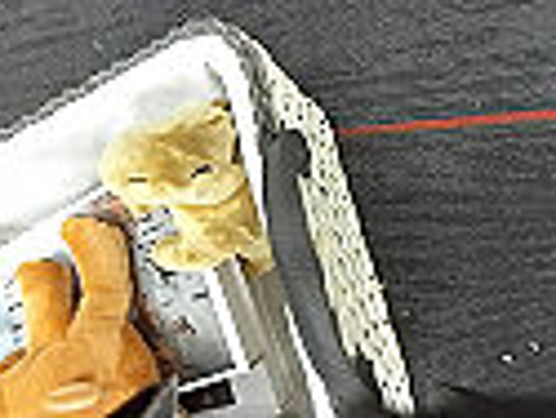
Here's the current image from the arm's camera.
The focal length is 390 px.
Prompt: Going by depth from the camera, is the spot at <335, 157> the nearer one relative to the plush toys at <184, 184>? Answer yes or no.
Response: no

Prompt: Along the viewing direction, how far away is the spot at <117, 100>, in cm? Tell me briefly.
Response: In camera coordinates, the spot at <117, 100> has a depth of 23.8 cm.

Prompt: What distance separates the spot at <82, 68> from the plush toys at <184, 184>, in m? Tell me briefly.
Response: Between the spot at <82, 68> and the plush toys at <184, 184>, the distance is 0.360 m.

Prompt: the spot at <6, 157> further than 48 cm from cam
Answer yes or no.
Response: no

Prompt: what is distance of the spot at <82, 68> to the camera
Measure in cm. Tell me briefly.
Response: The distance from the camera to the spot at <82, 68> is 45.4 cm.

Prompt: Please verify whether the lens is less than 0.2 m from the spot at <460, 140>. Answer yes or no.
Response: no

